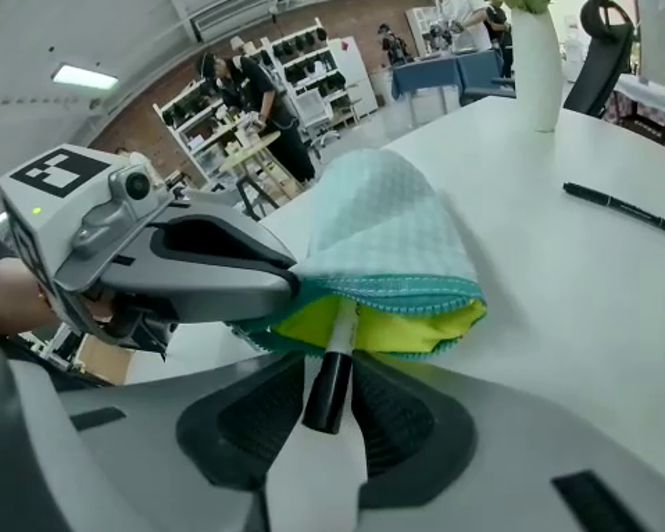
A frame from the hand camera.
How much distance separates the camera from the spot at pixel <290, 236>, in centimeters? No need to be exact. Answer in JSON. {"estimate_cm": 28}
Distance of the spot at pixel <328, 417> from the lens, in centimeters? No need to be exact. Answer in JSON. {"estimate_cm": 9}
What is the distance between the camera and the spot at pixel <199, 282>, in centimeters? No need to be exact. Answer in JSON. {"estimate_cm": 9}
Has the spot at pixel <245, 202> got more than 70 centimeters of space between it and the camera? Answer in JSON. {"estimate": true}
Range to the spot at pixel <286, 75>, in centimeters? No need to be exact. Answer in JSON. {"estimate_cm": 262}
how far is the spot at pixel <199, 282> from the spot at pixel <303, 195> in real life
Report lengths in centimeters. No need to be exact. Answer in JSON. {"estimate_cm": 30}
